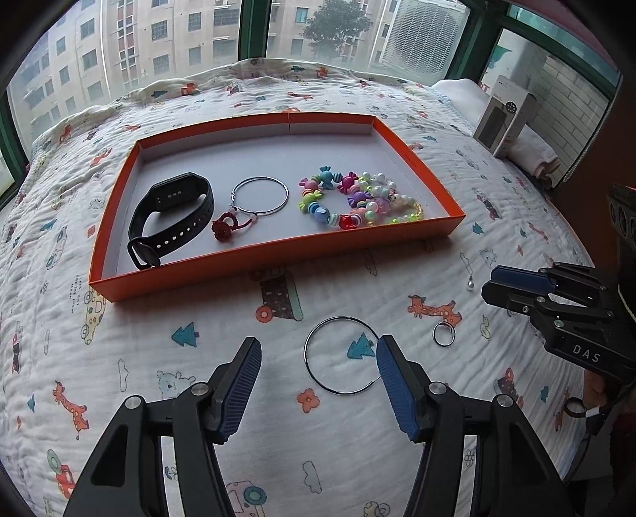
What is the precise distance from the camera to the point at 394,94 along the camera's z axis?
1.365ft

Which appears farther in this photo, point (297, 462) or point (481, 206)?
point (481, 206)

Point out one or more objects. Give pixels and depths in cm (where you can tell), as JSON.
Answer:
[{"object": "orange tray", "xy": [278, 255], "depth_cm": 15.4}, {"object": "red knot", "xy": [224, 228], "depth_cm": 16.4}, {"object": "black wristband", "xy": [175, 221]}, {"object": "loose metal hoop", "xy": [305, 354]}]

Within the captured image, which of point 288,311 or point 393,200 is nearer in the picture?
point 288,311

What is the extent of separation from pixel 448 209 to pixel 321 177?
0.123 metres

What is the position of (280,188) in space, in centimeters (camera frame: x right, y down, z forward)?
(-3.4, -7.9, 20.7)

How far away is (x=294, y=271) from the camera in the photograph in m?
0.168

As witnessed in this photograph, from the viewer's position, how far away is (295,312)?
0.153 metres

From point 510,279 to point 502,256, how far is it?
0.270ft

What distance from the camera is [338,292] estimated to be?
0.164 m

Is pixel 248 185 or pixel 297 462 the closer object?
pixel 297 462

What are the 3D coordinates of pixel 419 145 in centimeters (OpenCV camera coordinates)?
(14.9, -19.5, 30.4)

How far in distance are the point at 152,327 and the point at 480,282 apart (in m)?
0.266

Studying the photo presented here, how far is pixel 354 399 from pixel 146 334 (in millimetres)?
138

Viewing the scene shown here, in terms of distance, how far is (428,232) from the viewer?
191 millimetres

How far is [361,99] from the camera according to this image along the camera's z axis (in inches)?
14.36

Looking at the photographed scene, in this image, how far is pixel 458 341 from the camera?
15.6cm

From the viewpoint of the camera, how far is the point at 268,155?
0.758 feet
